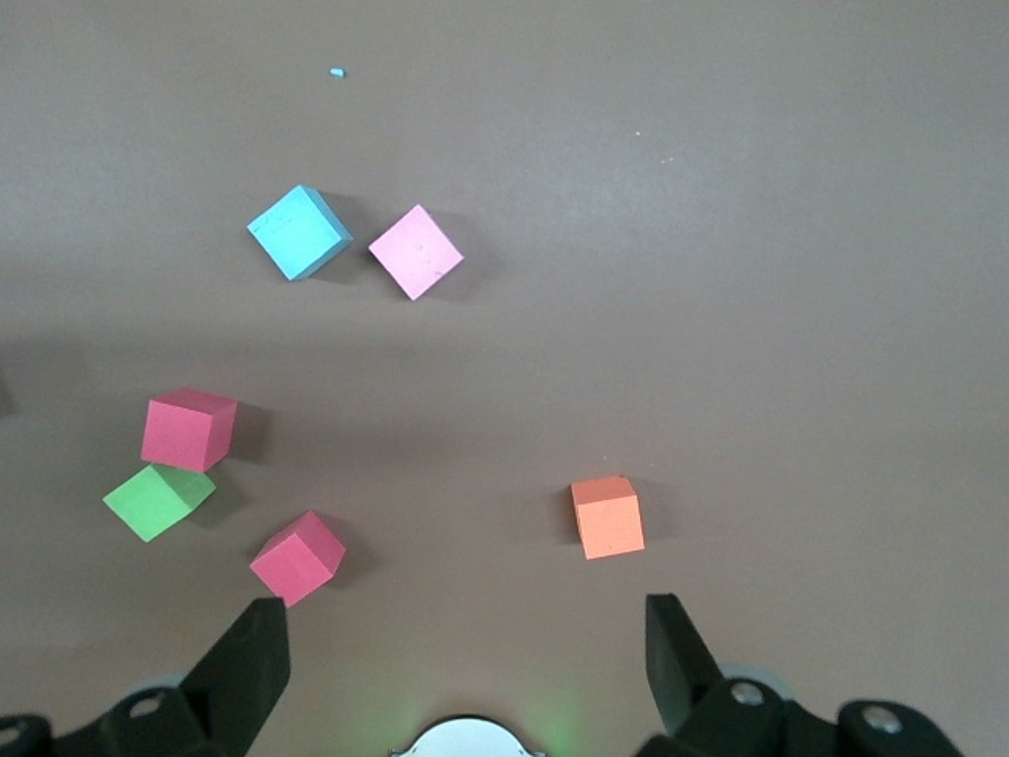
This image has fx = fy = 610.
Estimate depth: the green block at (160,495). Measure in meters.
Answer:
0.576 m
Estimate depth: the pink block at (415,251). Measure in meters.
Answer:
0.544 m
Estimate depth: the blue cube at (300,232). Measure in meters.
Answer:
0.535 m
Estimate depth: the pink foam cube at (303,555). Measure in meters.
Answer:
0.598 m
Edge to edge, how wide is the pink block at (415,251) in meters?
Answer:
0.059 m
Does the blue cube at (300,232) stretch wider than 0.09 m? (Y/N)
Answer:
N
